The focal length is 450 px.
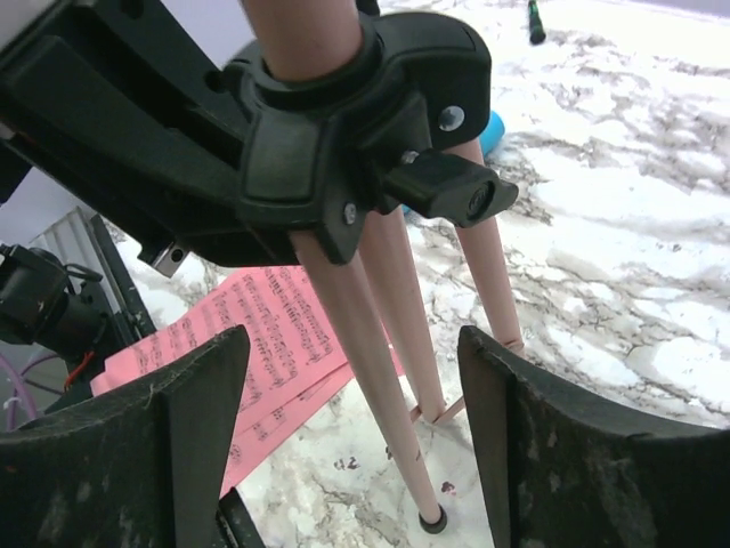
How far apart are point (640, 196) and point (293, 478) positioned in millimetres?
402

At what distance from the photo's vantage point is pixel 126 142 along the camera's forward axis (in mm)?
143

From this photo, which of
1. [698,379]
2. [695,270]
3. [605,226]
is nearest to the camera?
[698,379]

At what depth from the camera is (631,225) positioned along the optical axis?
1.316 ft

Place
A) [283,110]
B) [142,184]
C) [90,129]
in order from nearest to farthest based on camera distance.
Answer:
[283,110]
[90,129]
[142,184]

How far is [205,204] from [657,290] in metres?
0.356

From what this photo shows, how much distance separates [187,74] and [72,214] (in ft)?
2.329

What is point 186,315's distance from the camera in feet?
1.685

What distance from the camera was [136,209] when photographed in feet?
0.608

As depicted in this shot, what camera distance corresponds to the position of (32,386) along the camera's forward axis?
53.5cm

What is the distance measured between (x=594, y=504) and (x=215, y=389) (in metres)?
0.092

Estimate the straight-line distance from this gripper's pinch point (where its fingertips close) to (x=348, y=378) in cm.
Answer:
26.8

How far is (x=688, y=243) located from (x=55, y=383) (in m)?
0.682

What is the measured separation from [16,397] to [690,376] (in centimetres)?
69.2

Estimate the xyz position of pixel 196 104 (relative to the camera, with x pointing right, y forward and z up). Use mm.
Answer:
(-59, 153, 60)

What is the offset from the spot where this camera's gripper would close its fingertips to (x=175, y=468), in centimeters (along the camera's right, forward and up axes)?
(-3.5, -5.5, -2.1)

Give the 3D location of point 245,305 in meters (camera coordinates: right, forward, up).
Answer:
(-0.135, 0.493, -0.031)

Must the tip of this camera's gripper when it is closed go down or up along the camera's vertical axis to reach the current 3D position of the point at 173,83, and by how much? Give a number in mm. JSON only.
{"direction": "up", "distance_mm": 84}

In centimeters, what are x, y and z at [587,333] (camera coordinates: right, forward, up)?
(17.9, 36.2, -4.6)

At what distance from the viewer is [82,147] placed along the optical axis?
147mm

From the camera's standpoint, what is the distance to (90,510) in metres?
0.067

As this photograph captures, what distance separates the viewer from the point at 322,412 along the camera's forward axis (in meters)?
0.399

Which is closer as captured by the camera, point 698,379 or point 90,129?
point 90,129

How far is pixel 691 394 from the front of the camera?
31.6 cm

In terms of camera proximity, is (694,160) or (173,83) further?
(694,160)

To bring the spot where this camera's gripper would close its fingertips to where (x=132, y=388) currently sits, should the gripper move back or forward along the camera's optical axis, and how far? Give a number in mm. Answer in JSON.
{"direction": "back", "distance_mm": 56}

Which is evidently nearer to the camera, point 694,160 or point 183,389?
point 183,389
